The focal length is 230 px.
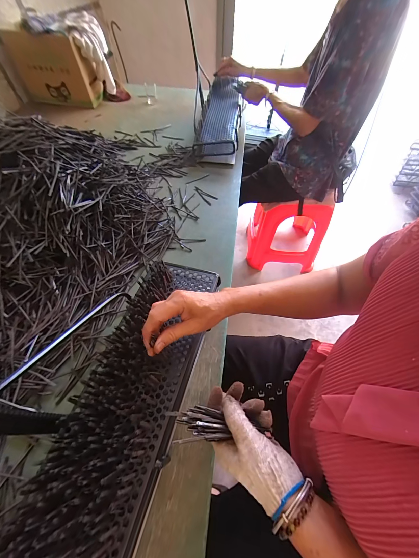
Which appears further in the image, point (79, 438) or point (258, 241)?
point (258, 241)

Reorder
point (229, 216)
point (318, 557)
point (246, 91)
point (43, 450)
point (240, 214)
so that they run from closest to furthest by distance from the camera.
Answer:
1. point (318, 557)
2. point (43, 450)
3. point (229, 216)
4. point (246, 91)
5. point (240, 214)

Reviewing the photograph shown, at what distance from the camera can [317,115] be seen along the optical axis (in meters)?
0.713

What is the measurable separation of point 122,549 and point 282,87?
149.8 cm

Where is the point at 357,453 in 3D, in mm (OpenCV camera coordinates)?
(144, 169, 214)

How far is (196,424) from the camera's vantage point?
0.953 ft

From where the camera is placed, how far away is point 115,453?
0.932 feet

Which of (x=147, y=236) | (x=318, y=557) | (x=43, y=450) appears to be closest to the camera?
(x=318, y=557)

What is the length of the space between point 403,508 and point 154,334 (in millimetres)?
278

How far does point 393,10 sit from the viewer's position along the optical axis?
0.543m

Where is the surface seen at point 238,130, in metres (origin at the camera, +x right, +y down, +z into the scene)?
(0.138, -0.683, 1.026)

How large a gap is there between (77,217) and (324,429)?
1.956 feet

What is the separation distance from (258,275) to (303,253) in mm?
276

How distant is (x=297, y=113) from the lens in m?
0.754

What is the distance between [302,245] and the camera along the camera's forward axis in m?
1.501

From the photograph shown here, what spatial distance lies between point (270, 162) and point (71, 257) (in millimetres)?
823

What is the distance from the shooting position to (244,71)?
1044 mm

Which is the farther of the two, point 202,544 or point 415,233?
point 202,544

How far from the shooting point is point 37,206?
1.632 ft

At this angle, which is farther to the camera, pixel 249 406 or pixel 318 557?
pixel 249 406

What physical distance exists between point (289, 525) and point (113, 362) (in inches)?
10.81

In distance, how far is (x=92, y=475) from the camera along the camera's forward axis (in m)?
0.268

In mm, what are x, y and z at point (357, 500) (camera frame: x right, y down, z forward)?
(139, 207, 207)
